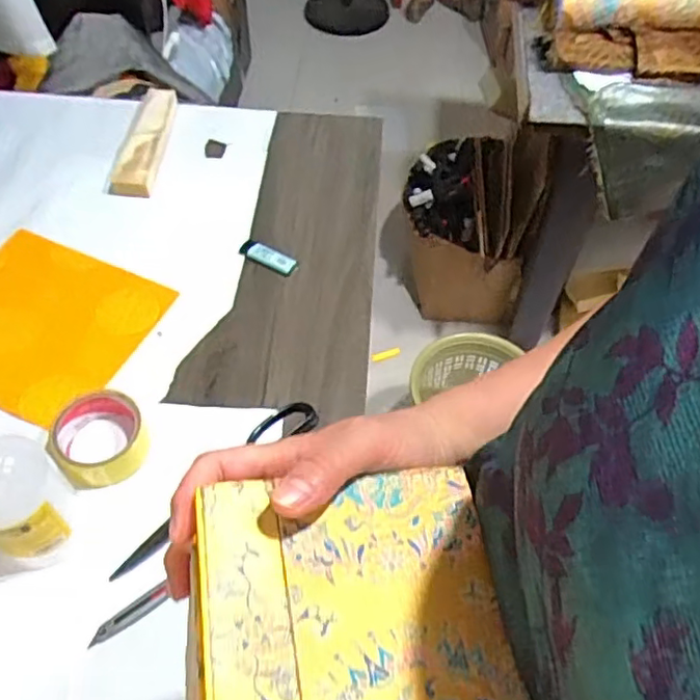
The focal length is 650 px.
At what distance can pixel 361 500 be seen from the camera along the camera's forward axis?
11.55 inches

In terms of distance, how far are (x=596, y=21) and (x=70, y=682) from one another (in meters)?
1.246

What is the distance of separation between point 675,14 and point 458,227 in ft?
1.971

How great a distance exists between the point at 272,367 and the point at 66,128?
63.7 cm

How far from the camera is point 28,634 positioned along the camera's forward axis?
1.848 feet

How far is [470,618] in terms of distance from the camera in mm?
268

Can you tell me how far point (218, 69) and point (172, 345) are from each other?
1203 millimetres

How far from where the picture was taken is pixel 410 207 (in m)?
1.556

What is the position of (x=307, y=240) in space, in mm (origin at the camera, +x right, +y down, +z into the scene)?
(-56, -145, 859)

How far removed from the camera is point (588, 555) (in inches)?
6.77

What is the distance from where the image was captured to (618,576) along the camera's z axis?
0.163 meters

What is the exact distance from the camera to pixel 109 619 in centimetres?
56.9

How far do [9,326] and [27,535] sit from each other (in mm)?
310

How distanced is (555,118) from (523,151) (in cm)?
31.0

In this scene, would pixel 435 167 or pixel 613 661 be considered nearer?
pixel 613 661

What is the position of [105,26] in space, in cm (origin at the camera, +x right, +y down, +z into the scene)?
(-46.5, -61.5, 123.5)

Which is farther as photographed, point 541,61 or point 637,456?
point 541,61

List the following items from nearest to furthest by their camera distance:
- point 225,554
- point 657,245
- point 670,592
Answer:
point 670,592
point 657,245
point 225,554

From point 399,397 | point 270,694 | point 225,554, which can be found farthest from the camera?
point 399,397

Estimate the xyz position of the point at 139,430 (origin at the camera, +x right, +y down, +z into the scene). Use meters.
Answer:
(-0.210, 0.080, 0.648)

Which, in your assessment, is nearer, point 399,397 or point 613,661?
point 613,661

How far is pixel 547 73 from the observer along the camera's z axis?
42.66 inches

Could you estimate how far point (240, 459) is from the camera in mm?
316
